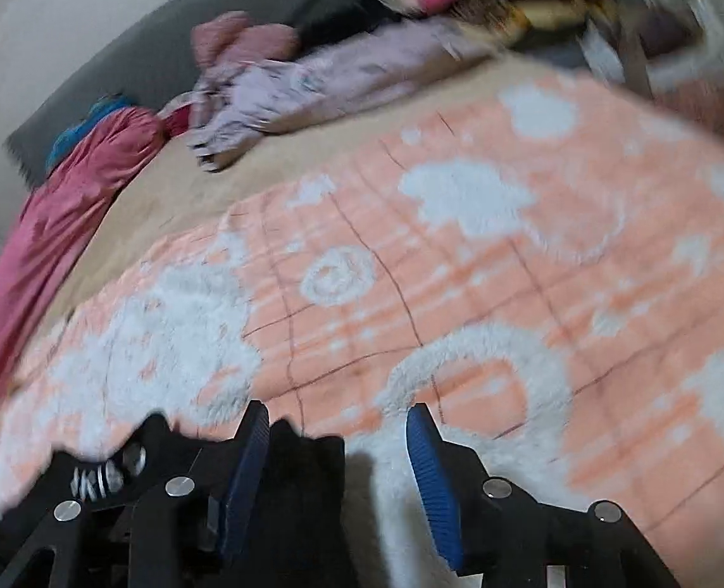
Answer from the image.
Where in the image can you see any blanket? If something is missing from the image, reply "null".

[530, 294]

